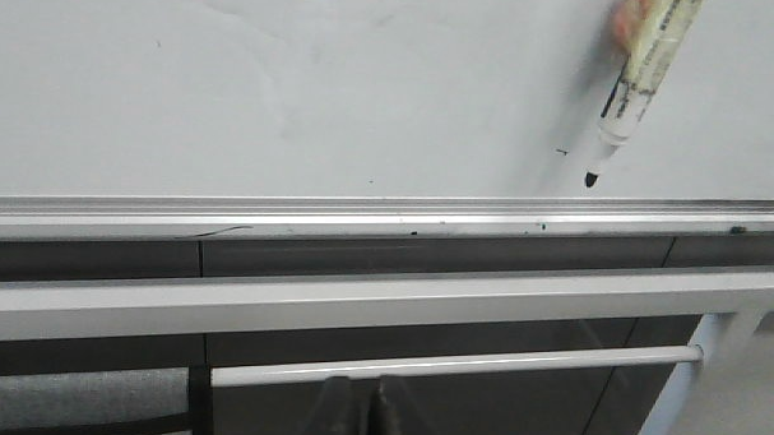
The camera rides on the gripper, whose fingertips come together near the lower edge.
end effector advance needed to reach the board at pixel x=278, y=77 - 0.15 meters
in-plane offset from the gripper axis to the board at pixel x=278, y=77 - left 0.03 meters and up 0.05 meters
